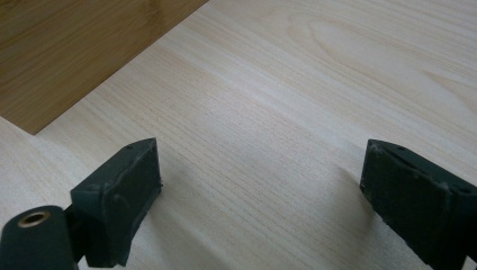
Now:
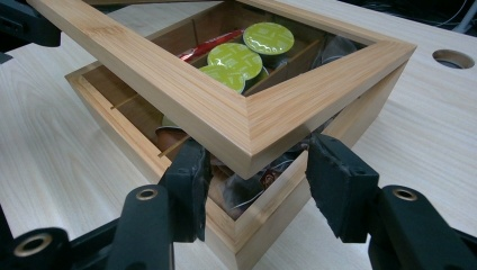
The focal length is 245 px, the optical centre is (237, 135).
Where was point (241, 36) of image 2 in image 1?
out of view
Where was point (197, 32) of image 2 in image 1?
out of view
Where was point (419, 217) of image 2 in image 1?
on the gripper
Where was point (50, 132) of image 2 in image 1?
out of view
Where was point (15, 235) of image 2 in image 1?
out of view
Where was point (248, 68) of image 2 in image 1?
out of view
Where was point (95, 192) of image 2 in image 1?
out of view
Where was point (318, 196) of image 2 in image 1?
on the gripper
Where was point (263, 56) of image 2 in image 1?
out of view
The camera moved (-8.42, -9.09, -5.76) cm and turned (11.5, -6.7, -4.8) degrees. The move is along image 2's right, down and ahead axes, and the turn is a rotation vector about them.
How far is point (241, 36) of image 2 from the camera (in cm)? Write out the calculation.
Match in image 1: out of view, so can't triangulate
Depth by eye ≈ 26.1 cm
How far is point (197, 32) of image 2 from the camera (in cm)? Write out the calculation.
Match in image 1: out of view, so can't triangulate
Depth by eye ≈ 30.1 cm
